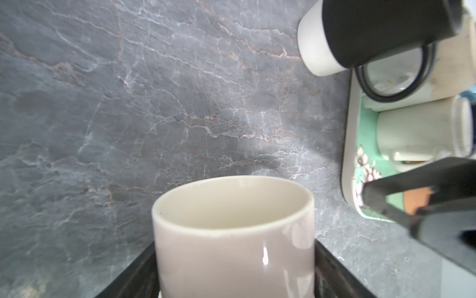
Query: Working right-to-left across the frame, which of the black mug seen at (351, 33) and the thin handle seen at (429, 49) gets handled last, the thin handle seen at (429, 49) or the black mug seen at (351, 33)?
Result: The black mug
Query: If you average the pixel positions of the black mug seen at (351, 33) and the thin handle seen at (429, 49), is the result to the right or left of the thin handle seen at (429, 49)?
Result: Left
